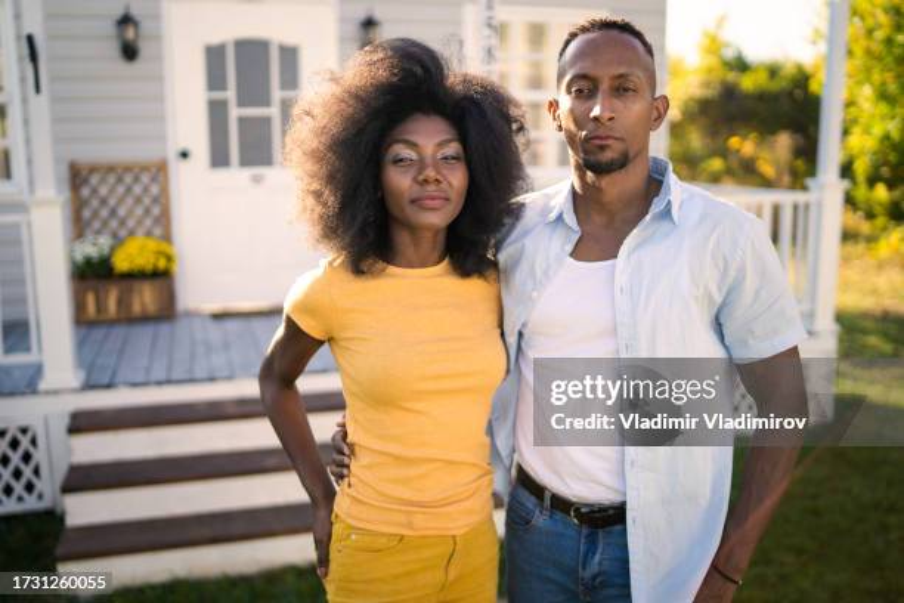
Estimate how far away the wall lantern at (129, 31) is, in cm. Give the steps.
Opposite edges: (125, 6), (133, 61)
True size ≈ 37.7 cm
Size in pixels = √((133 − 125)² + (61 − 6)²) = 56 px
Focal length ≈ 890 px
Distance = focal length × true size / size in pixels = 890 × 37.7 / 56 = 599.2 cm
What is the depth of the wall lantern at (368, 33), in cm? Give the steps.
Opposite edges: (369, 13), (369, 44)
True size ≈ 22.4 cm
Size in pixels = 44 − 13 = 31 px
Distance = focal length × true size / size in pixels = 890 × 22.4 / 31 = 643.1 cm
